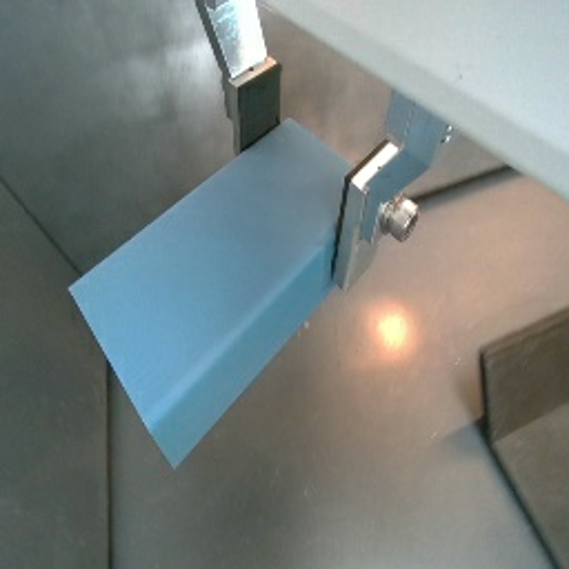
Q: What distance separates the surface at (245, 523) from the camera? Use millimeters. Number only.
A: 179
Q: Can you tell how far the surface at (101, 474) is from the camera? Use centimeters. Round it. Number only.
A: 18
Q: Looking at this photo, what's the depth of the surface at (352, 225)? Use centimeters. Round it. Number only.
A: 12
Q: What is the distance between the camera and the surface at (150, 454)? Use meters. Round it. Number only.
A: 0.20
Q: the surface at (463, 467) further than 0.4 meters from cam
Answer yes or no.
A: No.
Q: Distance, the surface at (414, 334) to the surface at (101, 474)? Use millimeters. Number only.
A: 198
